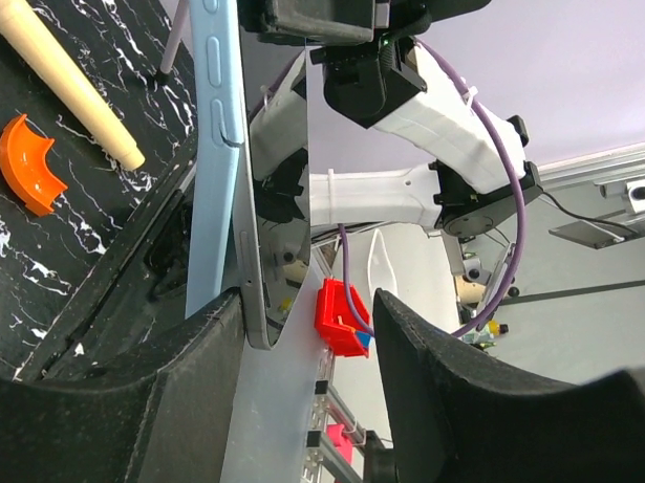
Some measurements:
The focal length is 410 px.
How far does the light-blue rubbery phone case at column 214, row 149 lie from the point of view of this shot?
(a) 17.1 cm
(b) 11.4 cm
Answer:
b
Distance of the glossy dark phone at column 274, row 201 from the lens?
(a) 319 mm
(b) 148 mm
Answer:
b
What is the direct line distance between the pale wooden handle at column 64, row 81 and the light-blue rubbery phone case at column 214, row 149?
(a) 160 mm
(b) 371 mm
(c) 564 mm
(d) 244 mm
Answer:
b
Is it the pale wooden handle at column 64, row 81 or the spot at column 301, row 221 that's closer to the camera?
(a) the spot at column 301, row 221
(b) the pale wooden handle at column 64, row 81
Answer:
a
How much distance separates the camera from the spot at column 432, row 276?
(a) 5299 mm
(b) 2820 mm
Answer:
b
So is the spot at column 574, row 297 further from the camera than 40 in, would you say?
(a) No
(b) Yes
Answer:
b
